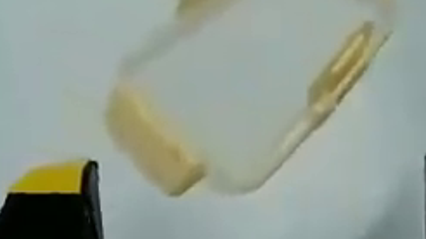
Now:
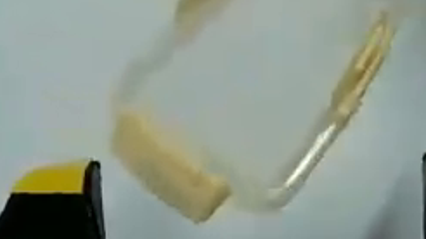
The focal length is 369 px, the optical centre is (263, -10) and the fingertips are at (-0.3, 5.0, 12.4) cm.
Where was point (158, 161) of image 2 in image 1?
[145, 142]
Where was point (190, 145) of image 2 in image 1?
[176, 130]
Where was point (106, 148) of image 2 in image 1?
[99, 121]
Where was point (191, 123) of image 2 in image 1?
[179, 109]
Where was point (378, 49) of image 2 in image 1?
[359, 56]
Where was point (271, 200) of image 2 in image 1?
[244, 184]
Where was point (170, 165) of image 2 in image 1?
[155, 145]
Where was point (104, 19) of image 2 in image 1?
[113, 10]
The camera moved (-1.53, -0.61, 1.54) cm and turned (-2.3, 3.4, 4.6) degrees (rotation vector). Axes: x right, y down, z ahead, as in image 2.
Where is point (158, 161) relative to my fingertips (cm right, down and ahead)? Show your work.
Match in image 1: (145, 142)
Lens distortion: too large to triangulate
Depth by eye ≈ 14.9 cm
Right of the camera ≈ -4.8 cm
Down from the camera ≈ 7.7 cm
Offset = (right, down, depth) - fingertips = (-4.8, 7.7, 14.9) - (-0.3, 5.0, 12.4) = (-4.5, 2.7, 2.5) cm
Between the fingers? no
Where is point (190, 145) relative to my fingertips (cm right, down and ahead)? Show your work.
Match in image 1: (176, 130)
Lens distortion: large, but it has little effect on this depth
With the camera's turn undone = (176, 130) rotated by (2.3, -3.4, -4.6) degrees = (165, 123)
Shift in x = 165 - 190 = -25 px
Pixels from centre = 165 - 263 = -98 px
Depth = (focal length × move right - pixels from centre × move ahead) / shift = (369 × (-1.53) - (-98) × 1.54) / (-25) = (-564.57 - (-150.92)) / (-25) = -413.65 / (-25) = 16.5 cm
Right of the camera ≈ -3.6 cm
Down from the camera ≈ 7.5 cm
Offset = (right, down, depth) - fingertips = (-3.6, 7.5, 16.5) - (-0.3, 5.0, 12.4) = (-3.3, 2.5, 4.1) cm
Between the fingers? no
